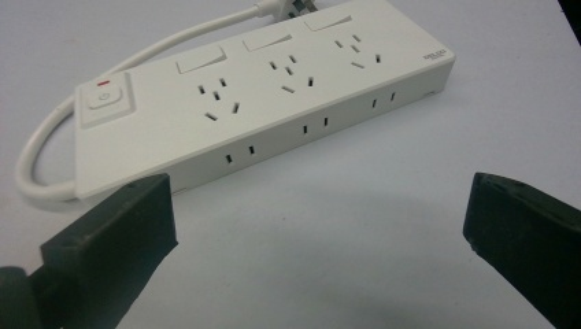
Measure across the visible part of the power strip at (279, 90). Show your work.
True size ≈ 21.1 cm
Endpoints: (75, 154), (439, 42)
Apparent size = √((439 - 75)² + (154 - 42)²) = 381 px
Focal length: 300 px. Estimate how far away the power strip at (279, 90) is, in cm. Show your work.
Depth = focal length × true size / apparent size = 300 × 21.1 / 381 = 16.6 cm
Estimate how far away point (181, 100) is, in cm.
16.4
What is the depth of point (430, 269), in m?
0.128
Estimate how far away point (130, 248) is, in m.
0.069
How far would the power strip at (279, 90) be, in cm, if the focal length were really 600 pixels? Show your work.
Depth = focal length × true size / apparent size = 600 × 21.1 / 381 = 33.2 cm
